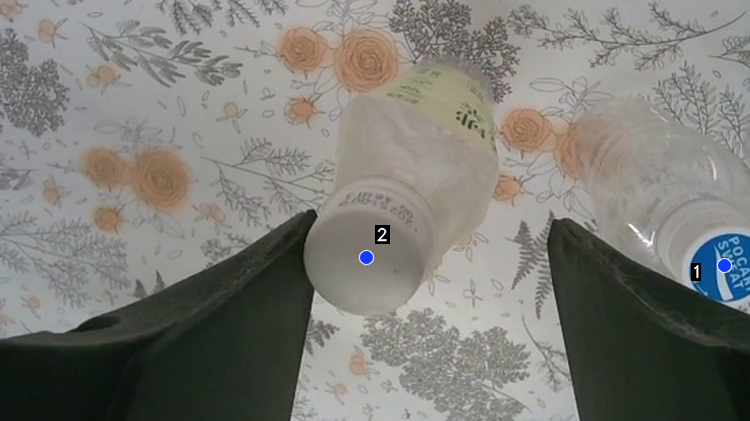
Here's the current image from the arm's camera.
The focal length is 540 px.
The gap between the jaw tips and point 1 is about 9.8 centimetres.
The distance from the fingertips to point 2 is 2.6 centimetres.
